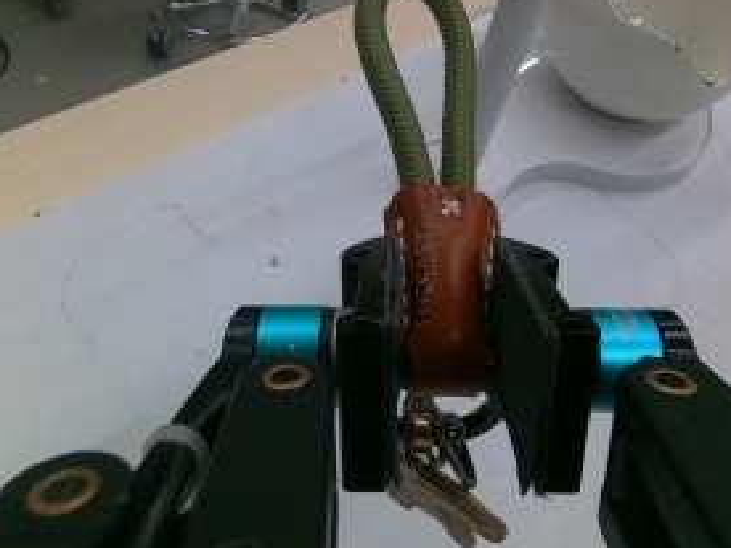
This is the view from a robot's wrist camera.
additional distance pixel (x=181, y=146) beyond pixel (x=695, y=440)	30 cm
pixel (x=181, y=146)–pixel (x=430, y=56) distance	18 cm
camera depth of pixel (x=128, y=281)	29 cm
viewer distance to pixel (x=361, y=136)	36 cm
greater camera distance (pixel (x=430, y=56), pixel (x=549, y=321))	pixel (x=430, y=56)
